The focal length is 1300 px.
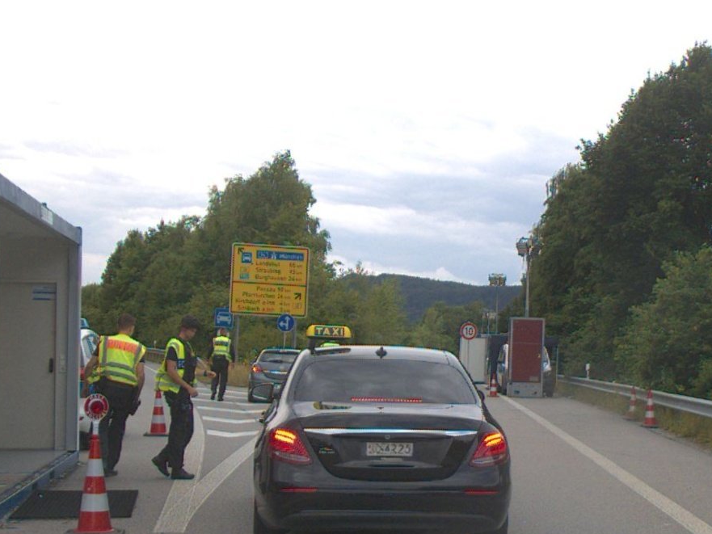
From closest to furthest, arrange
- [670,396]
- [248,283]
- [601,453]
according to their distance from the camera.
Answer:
[601,453], [670,396], [248,283]

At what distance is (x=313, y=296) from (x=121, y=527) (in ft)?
183

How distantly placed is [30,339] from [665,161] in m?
32.7

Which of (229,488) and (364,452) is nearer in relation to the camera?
(364,452)

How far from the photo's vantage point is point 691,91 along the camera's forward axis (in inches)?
1797

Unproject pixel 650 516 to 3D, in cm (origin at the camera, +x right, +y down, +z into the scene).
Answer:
(270, 218, 1173)

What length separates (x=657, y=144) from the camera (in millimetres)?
45305

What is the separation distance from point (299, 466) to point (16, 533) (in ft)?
10.3

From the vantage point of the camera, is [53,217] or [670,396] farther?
[670,396]

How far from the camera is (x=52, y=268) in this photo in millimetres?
16484

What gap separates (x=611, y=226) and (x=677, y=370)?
60.4ft

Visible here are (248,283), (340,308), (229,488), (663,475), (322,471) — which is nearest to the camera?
(322,471)

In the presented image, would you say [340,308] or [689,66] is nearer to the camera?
[689,66]

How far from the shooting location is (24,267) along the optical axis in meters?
16.5

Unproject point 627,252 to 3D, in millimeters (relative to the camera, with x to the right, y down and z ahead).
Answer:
(9900, -509, 47253)

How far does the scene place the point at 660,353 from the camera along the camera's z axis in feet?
96.1

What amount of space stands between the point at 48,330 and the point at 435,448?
29.9ft

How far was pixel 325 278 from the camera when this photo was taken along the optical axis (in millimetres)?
68007

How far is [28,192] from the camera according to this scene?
1198 centimetres

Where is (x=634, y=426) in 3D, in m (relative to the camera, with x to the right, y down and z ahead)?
(5.89, 3.20, 27.12)

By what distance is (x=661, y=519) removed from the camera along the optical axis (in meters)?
11.7

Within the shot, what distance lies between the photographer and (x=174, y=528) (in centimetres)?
1059

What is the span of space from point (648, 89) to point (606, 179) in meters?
3.46
